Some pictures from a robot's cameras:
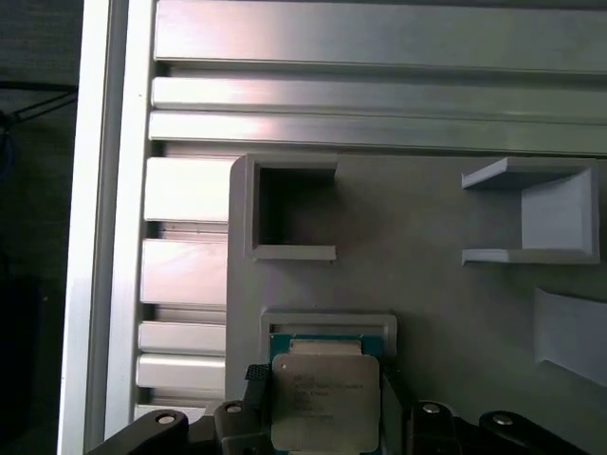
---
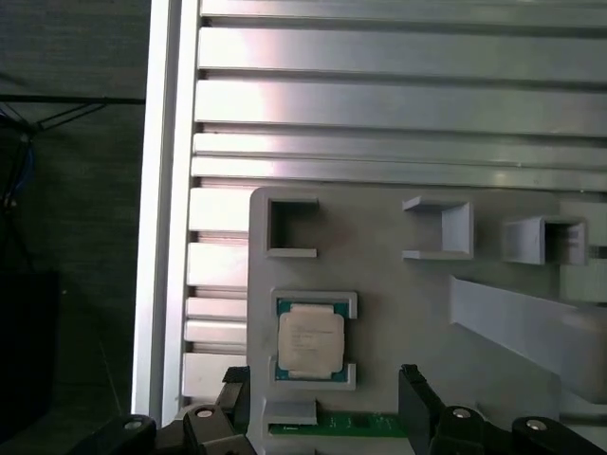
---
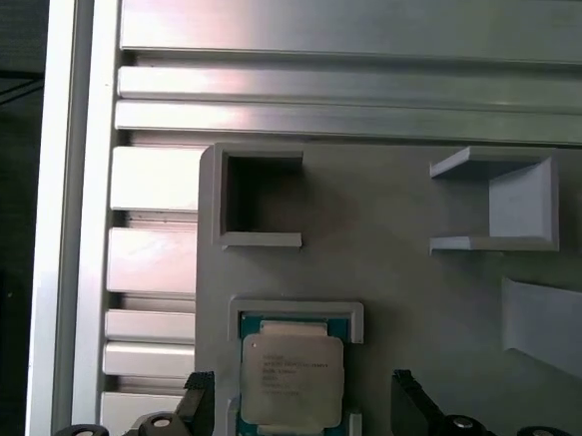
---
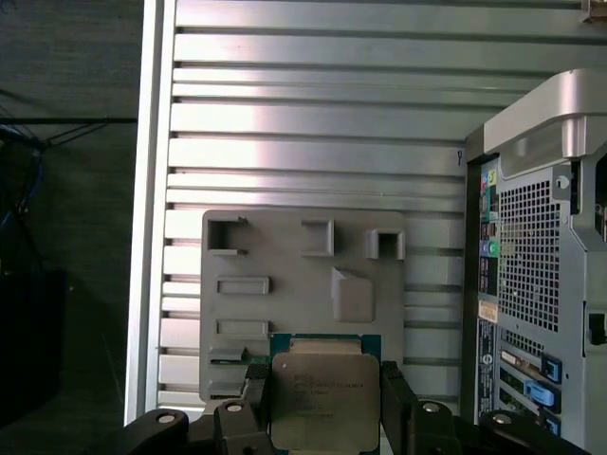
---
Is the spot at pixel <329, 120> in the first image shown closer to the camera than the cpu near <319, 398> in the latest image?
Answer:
nope
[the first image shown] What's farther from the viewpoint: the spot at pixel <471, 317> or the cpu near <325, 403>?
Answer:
the spot at pixel <471, 317>
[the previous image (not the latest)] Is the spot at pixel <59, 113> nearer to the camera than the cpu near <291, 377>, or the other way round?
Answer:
the cpu near <291, 377>
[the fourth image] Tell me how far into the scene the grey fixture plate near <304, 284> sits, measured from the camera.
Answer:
~15.9 inches
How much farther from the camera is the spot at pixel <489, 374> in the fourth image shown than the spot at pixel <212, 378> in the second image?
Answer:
4.7 inches
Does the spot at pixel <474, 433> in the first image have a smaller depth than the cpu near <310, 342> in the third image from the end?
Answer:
yep
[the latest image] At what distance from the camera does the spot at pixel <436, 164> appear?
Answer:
~16.2 inches
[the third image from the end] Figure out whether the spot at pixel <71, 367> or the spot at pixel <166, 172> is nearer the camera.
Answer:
the spot at pixel <166, 172>
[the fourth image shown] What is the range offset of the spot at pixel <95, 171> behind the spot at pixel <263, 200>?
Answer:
~34.3 inches
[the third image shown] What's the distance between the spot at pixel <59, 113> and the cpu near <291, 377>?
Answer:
~6.6 inches
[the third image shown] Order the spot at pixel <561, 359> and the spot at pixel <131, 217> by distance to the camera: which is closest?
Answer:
the spot at pixel <561, 359>
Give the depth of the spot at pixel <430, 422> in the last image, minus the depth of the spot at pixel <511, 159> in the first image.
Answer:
-1.3 inches
